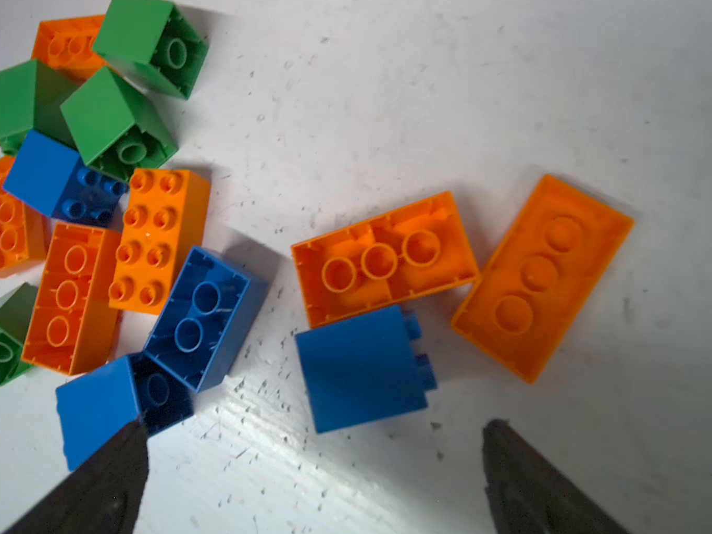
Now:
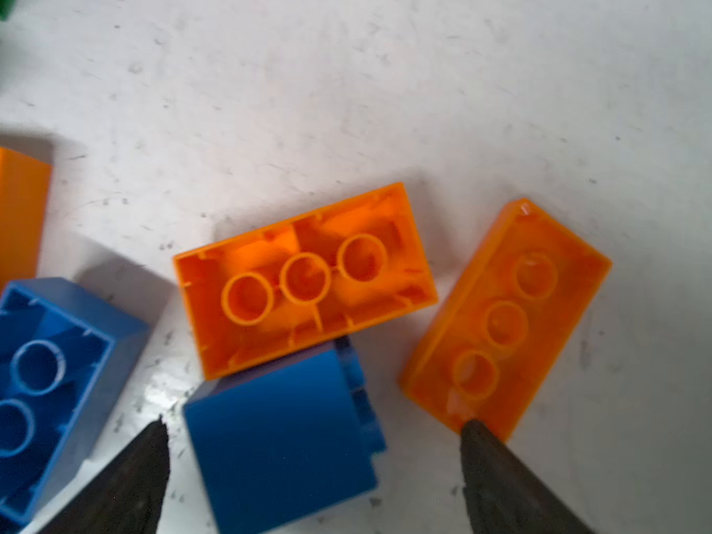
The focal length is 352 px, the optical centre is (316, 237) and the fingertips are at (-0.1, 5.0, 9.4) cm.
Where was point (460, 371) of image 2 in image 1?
[500, 312]
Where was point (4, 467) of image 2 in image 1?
[186, 359]
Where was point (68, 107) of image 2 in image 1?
[221, 146]
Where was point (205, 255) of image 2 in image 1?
[311, 245]
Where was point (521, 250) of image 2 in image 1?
[550, 216]
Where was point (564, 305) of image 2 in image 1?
[592, 257]
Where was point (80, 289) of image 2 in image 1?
[227, 258]
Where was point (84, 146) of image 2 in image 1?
[229, 169]
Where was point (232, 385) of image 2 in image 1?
[326, 329]
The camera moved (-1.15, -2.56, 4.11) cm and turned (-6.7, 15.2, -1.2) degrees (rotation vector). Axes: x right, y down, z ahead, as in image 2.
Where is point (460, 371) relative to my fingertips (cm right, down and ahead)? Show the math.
Match in image 1: (500, 312)
Lens distortion: small
With the camera's turn undone = (500, 312) rotated by (6.7, -15.2, 1.2) degrees = (390, 267)
Parallax in y = 267 - 371 = -104 px
Pixels from centre = 267 - 237 = 30 px
Depth = (focal length · move down - pixels from centre · move ahead) / parallax = (352 · (-2.56) - 30 · 4.11) / (-104) = (-901.12 - 123.3) / (-104) = -1024.42 / (-104) = 9.9 cm
Right of the camera ≈ 4.0 cm
Down from the camera ≈ 3.5 cm
Offset = (right, down, depth) - fingertips = (4.0, 3.5, 9.9) - (-0.1, 5.0, 9.4) = (4.1, -1.5, 0.5) cm
Between the fingers? maybe
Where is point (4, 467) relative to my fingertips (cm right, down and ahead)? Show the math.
Match in image 1: (186, 359)
Lens distortion: small
With the camera's turn undone = (186, 359) rotated by (6.7, -15.2, 1.2) degrees = (70, 325)
Parallax in y = 325 - 467 = -142 px
Pixels from centre = 325 - 237 = 88 px
Depth = (focal length · move down - pixels from centre · move ahead) / parallax = (352 · (-2.56) - 88 · 4.11) / (-142) = (-901.12 - 361.68) / (-142) = -1262.8 / (-142) = 8.9 cm
Right of the camera ≈ -7.9 cm
Down from the camera ≈ 5.5 cm
Offset = (right, down, depth) - fingertips = (-7.9, 5.5, 8.9) - (-0.1, 5.0, 9.4) = (-7.8, 0.5, -0.5) cm
Between the fingers? no
